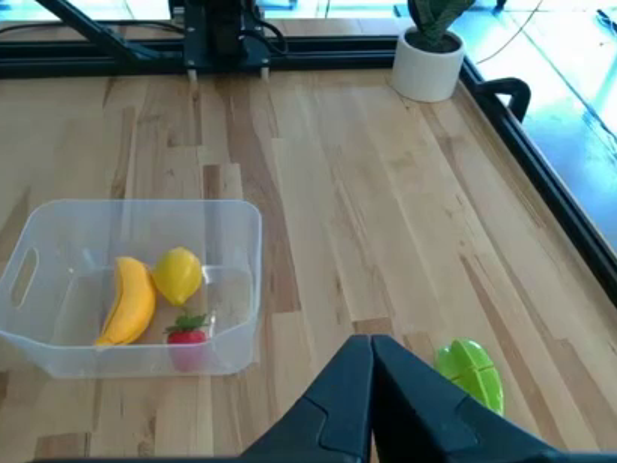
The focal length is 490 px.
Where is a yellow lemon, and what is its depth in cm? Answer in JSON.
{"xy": [179, 277], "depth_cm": 43.9}
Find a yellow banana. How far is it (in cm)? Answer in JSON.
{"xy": [128, 301], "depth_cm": 42.3}
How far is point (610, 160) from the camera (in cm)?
221.5
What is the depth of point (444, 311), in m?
0.48
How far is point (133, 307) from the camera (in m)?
0.42
